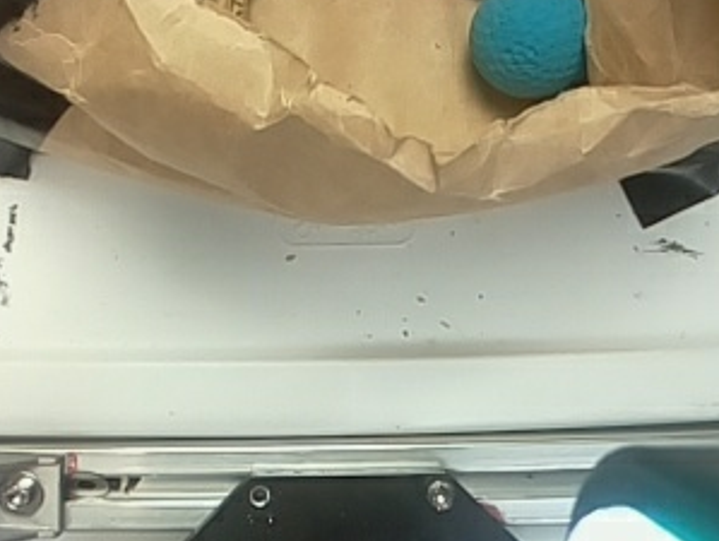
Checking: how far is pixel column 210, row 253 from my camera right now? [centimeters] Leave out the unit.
26.8
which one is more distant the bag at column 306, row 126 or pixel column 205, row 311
pixel column 205, row 311
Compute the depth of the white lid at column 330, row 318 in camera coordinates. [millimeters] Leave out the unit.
272
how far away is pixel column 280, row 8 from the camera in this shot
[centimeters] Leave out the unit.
27.4
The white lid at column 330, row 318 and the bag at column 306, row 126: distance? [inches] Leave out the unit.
4.9
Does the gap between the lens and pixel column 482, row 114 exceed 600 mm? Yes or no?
no
